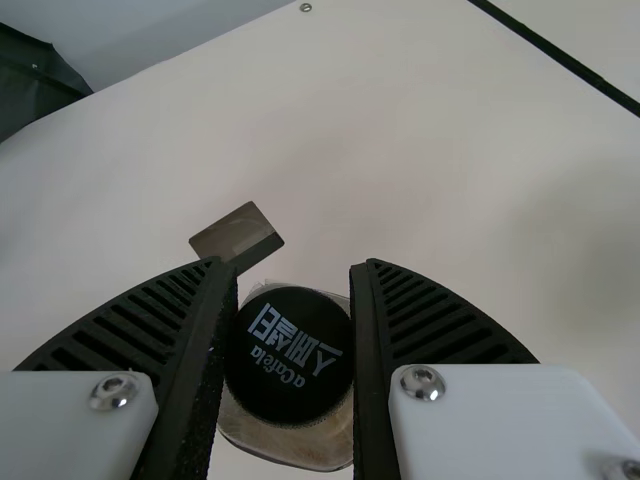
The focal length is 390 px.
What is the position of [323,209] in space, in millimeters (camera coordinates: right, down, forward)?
(3, -21, 331)

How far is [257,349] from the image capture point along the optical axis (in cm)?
10.7

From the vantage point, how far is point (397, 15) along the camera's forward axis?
1.449 feet

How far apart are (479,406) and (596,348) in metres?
0.283

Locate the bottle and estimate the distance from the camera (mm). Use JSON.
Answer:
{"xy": [290, 385], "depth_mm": 104}

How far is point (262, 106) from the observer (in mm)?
381

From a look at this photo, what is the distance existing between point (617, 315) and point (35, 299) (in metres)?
0.442

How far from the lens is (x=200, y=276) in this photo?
0.113 metres

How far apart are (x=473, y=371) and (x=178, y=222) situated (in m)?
0.296

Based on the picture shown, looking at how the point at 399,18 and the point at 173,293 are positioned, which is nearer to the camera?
the point at 173,293

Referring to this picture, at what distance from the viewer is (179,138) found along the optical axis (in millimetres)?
364

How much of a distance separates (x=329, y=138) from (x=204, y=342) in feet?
0.986

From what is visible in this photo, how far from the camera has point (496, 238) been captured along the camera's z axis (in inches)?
12.57

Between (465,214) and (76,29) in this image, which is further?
(76,29)

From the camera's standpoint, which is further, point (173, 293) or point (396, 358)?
point (173, 293)

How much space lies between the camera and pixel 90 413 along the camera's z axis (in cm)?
6.2

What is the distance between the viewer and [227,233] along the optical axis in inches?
12.64

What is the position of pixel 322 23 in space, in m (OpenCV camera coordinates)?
(0.003, -0.236, 0.436)
